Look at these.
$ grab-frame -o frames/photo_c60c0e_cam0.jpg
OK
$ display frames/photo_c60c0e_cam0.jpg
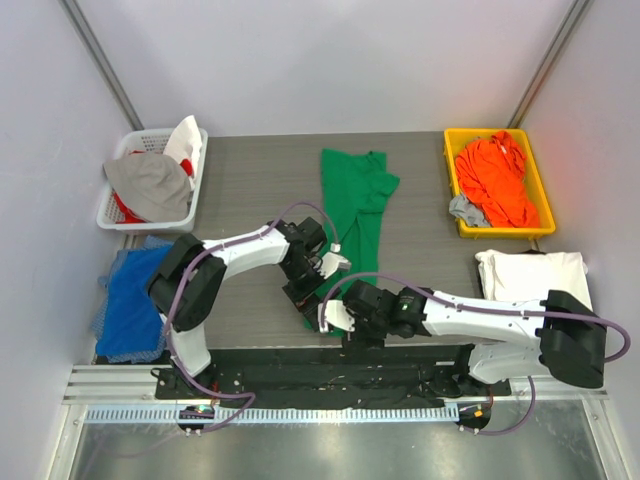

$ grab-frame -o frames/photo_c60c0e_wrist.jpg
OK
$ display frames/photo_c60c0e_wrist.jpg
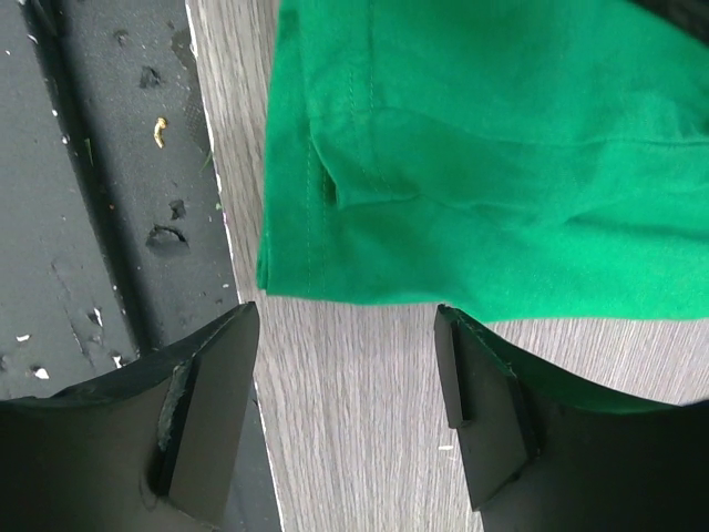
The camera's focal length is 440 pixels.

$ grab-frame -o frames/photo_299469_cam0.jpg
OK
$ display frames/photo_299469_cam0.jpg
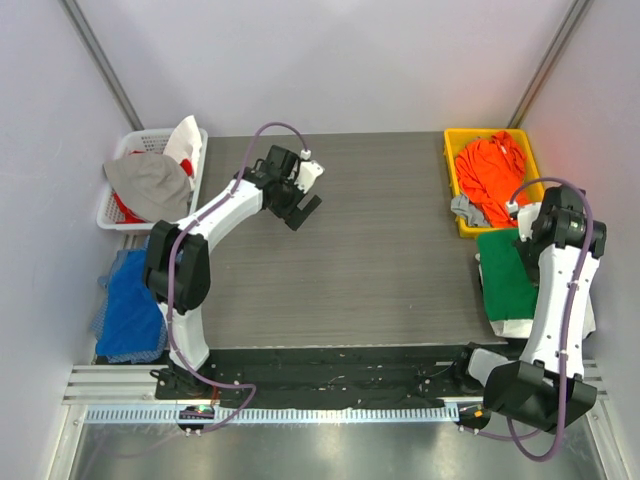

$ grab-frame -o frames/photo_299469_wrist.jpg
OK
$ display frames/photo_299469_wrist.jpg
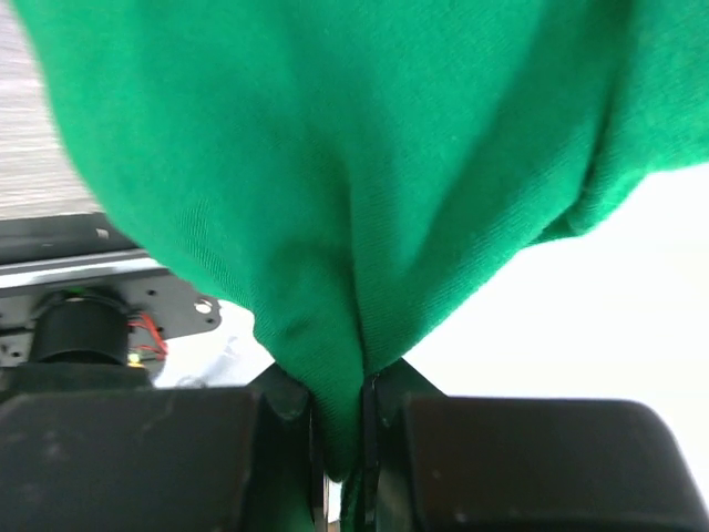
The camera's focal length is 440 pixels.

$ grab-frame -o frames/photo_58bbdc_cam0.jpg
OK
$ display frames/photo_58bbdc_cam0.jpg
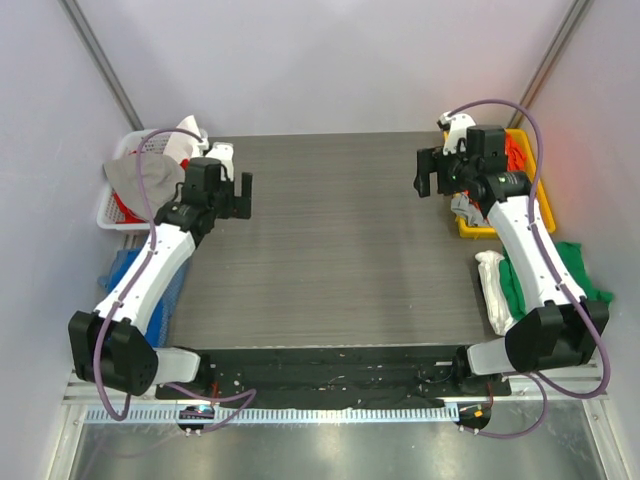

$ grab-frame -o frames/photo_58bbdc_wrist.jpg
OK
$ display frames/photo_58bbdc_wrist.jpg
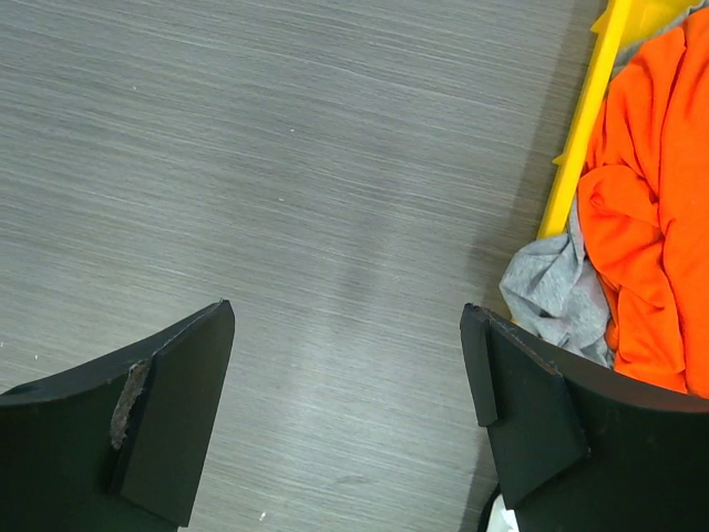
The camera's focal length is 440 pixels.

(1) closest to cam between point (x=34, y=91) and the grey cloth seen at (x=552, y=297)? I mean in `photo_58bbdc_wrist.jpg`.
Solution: the grey cloth seen at (x=552, y=297)
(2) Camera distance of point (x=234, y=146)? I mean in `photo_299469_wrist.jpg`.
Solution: 12.0 centimeters
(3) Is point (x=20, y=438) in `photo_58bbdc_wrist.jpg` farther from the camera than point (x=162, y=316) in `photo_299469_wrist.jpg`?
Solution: no
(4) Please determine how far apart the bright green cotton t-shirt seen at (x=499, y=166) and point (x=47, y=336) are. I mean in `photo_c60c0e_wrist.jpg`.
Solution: 17.5 centimeters
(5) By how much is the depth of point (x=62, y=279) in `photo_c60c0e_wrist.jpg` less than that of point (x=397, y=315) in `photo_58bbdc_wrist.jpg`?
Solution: 23.0 centimeters
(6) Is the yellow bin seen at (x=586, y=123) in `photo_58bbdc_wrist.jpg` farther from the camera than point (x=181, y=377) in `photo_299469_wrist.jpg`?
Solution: no
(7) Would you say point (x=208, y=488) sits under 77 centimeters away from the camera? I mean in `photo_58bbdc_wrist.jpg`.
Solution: yes
